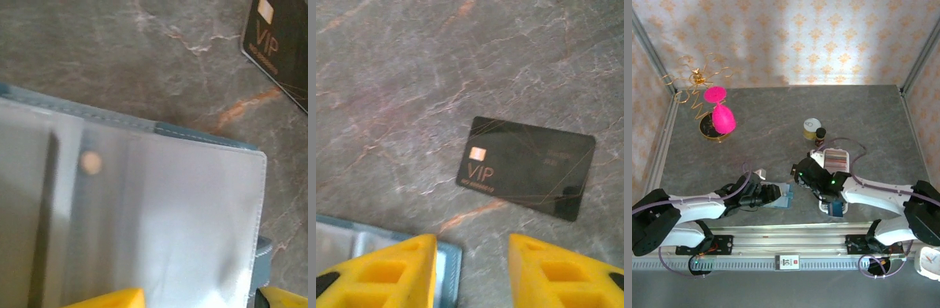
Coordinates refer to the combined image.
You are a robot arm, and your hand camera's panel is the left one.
The TCP, moving up or down in the tool frame to center on the black card seen at 287,47, needs to go 6.9 centimetres up.
From the hand's current position, the black card seen at 287,47 is to the right.
Along the gripper's pointing direction, the black card seen at 287,47 lies ahead of the fingertips by 11.1 centimetres.
